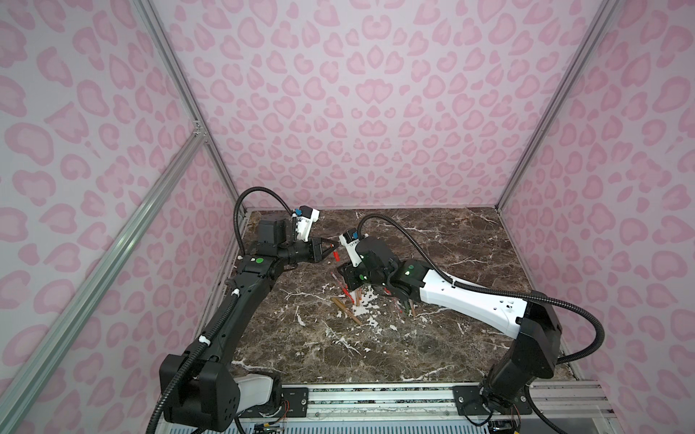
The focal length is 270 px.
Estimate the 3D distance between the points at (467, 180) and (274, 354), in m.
1.00
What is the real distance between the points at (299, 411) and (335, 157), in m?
0.85
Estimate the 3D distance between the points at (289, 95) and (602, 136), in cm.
94.3
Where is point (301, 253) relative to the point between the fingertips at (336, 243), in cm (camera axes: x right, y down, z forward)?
-8.1, 1.9, -9.3
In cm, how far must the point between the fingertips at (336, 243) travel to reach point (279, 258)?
19.6
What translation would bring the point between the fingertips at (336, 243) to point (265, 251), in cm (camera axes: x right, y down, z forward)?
-14.9, 1.0, -15.2
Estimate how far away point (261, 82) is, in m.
0.86
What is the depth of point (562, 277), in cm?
91.8
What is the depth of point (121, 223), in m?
0.66
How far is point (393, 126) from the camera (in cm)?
98.3
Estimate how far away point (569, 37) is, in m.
0.77
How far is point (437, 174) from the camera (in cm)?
113.8
